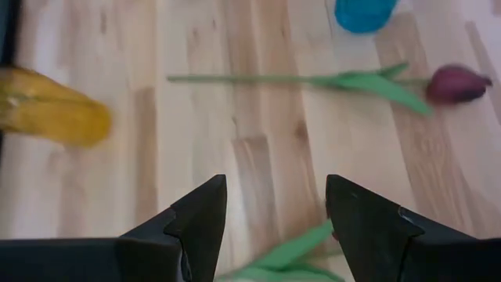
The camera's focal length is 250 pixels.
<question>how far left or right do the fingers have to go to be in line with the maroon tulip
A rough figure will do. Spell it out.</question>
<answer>eighteen centimetres to the right</answer>
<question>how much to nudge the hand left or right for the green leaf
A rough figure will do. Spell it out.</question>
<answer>three centimetres to the right</answer>
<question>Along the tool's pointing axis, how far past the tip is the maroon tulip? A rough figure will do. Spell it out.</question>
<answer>fourteen centimetres</answer>
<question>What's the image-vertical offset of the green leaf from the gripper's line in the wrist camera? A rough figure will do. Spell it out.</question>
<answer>thirteen centimetres down</answer>
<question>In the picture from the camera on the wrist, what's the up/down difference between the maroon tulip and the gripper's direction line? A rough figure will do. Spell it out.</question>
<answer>three centimetres up</answer>
